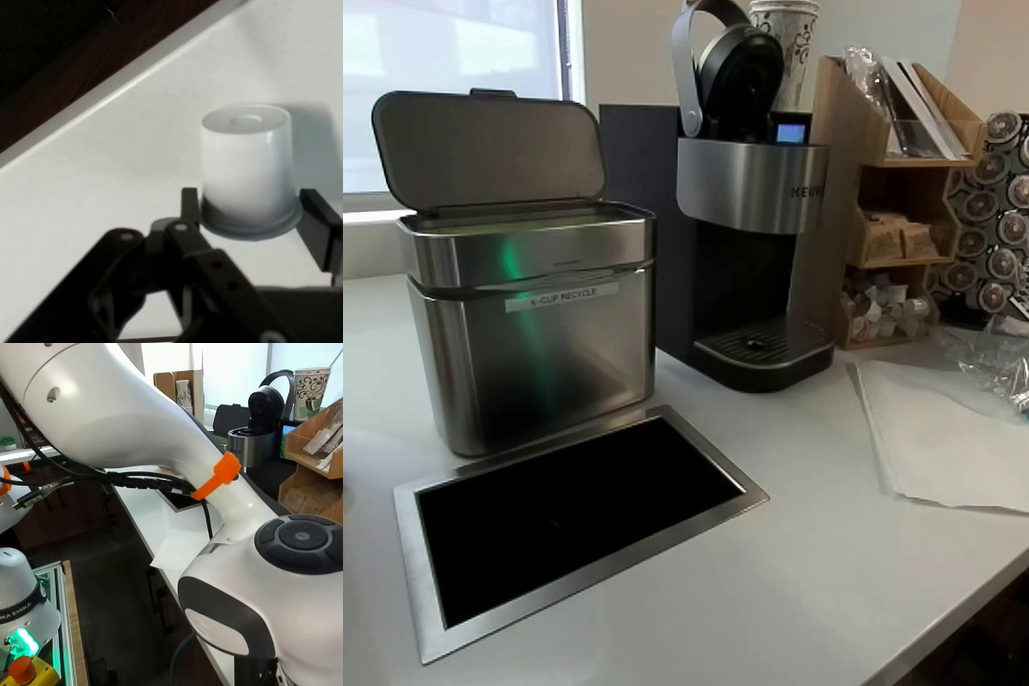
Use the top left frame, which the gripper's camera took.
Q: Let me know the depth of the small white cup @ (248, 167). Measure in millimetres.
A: Roughly 139 millimetres
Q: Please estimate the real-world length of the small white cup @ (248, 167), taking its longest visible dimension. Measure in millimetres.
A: Roughly 61 millimetres
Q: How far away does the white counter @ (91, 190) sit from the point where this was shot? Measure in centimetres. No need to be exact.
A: Roughly 20 centimetres
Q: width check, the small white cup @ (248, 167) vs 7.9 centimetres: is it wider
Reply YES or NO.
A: NO
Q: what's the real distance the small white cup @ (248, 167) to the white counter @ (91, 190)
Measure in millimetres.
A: Roughly 102 millimetres
